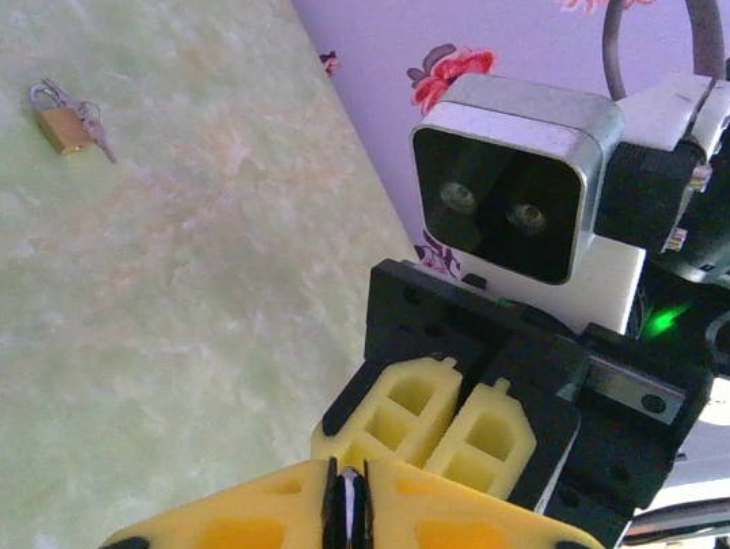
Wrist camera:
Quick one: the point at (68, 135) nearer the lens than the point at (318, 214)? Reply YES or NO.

YES.

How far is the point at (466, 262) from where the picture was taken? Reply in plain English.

From where the picture was taken, the point at (466, 262) is about 172 millimetres away.

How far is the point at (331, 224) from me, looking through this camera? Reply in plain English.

From the viewpoint of this photo, the point at (331, 224) is 567 millimetres away.

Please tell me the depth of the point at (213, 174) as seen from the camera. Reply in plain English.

The range from the camera to the point at (213, 174) is 433 millimetres.

